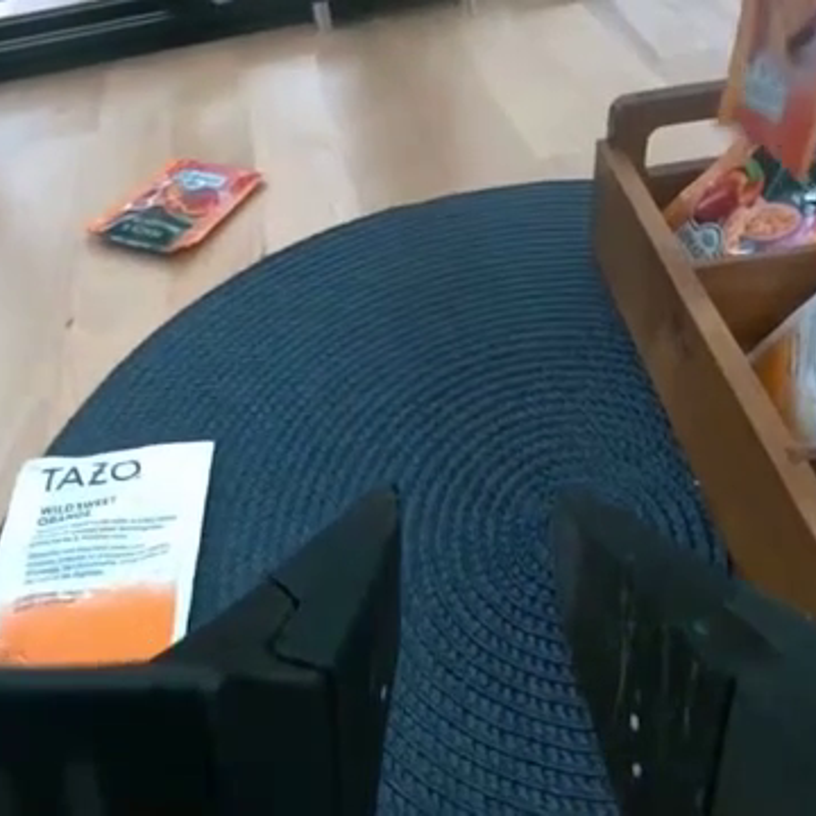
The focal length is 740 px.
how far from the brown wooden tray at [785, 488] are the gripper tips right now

Approx. 10.6 cm.

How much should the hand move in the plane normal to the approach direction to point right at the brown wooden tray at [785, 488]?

Right by 7.9 cm, down by 2.7 cm.

